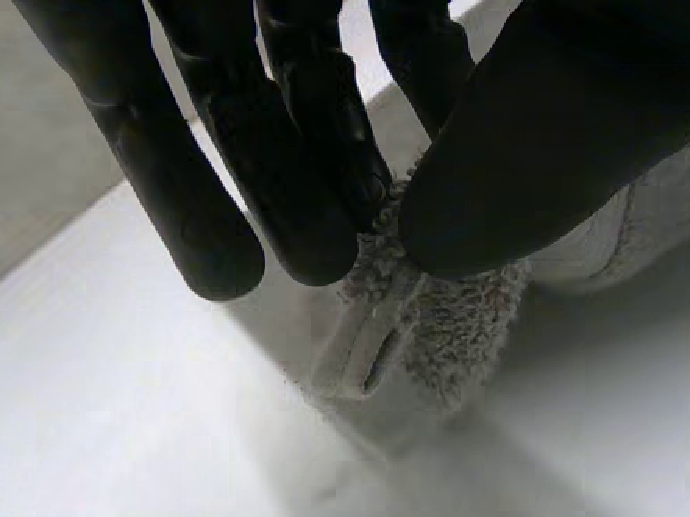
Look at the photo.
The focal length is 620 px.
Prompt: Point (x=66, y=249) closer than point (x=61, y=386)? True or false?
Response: false

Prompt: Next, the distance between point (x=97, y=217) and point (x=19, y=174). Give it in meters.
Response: approximately 0.091 metres

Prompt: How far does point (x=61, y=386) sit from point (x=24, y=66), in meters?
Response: approximately 0.357 metres

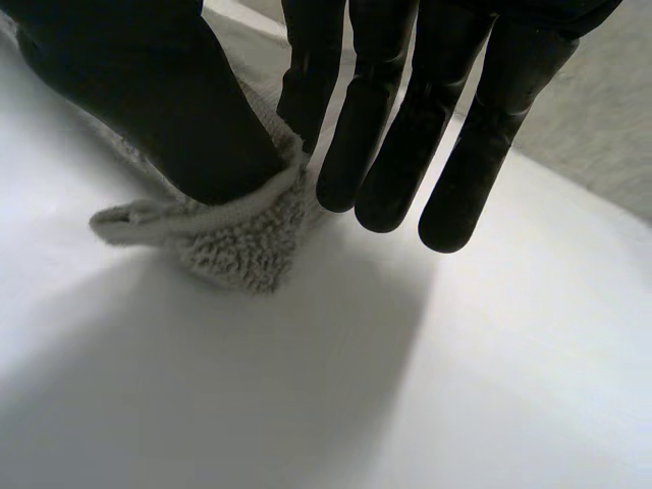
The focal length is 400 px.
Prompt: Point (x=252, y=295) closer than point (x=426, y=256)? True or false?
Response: true

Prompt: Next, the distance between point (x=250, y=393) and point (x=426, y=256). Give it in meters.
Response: approximately 0.198 metres

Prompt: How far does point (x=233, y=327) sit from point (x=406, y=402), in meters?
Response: approximately 0.116 metres

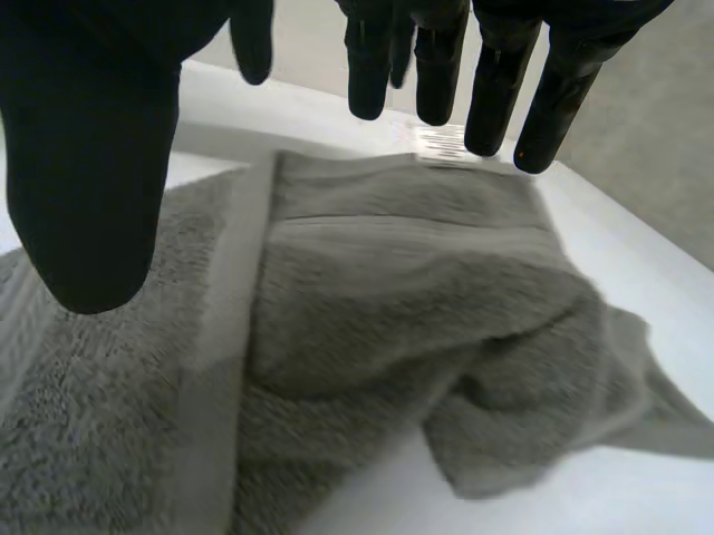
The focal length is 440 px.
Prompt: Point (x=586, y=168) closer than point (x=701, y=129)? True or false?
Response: false

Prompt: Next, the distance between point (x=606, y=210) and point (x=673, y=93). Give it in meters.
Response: approximately 0.200 metres

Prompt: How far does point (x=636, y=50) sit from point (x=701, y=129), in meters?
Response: approximately 0.182 metres

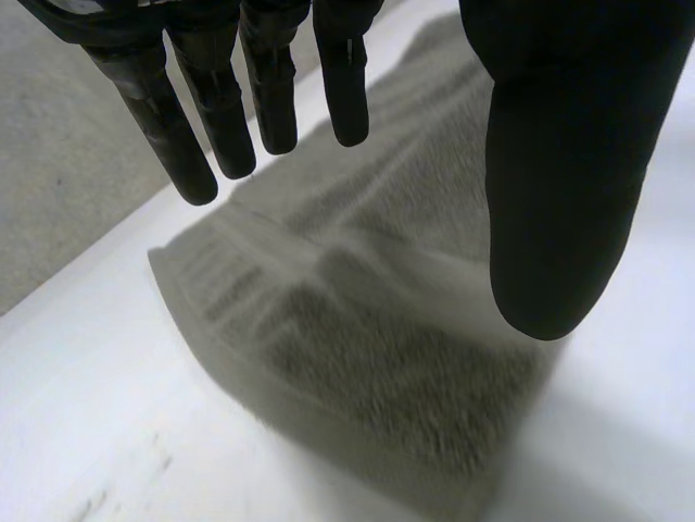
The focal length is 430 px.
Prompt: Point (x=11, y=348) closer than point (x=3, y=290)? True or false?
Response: true

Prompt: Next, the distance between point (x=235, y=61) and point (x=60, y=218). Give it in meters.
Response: approximately 0.389 metres

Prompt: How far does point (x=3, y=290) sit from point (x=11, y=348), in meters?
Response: approximately 0.163 metres

